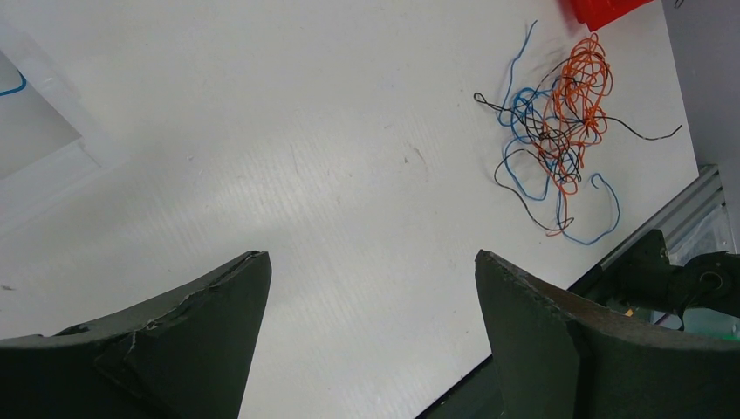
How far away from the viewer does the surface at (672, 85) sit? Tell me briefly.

The range from the camera to the surface at (672, 85) is 55.6cm.

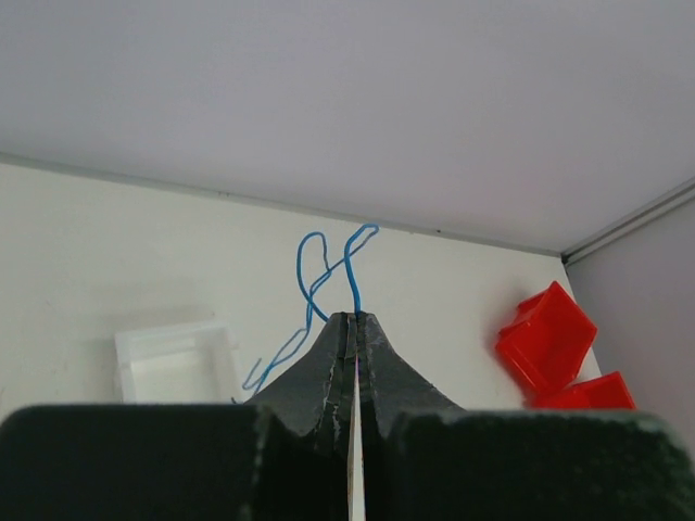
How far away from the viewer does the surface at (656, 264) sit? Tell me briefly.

The range from the camera to the surface at (656, 264) is 88.5cm.

